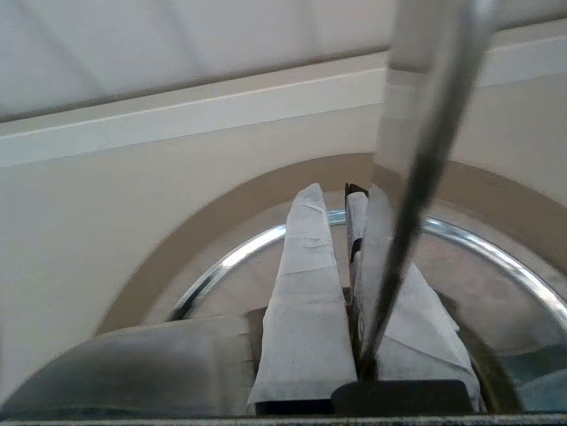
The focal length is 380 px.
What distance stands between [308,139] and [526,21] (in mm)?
157

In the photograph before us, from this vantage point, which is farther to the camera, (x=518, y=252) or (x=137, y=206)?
(x=137, y=206)

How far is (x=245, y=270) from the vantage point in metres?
0.219

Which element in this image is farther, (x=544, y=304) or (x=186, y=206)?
(x=186, y=206)

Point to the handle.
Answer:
(429, 154)

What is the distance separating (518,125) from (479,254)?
0.309ft

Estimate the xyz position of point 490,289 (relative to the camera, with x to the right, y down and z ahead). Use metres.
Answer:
(0.105, 0.039, 0.185)

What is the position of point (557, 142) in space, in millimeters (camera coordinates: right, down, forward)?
(165, -42, 218)

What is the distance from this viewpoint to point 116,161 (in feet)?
0.940

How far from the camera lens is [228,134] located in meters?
0.273

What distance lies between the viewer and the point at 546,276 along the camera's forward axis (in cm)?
18.2

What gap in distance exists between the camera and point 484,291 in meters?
0.185

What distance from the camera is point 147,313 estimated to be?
0.218m

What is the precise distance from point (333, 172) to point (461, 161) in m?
0.077

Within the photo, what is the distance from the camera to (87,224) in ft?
0.875

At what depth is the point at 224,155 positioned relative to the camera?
0.266 m

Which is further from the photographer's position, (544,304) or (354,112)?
(354,112)

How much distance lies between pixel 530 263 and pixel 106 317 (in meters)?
0.235
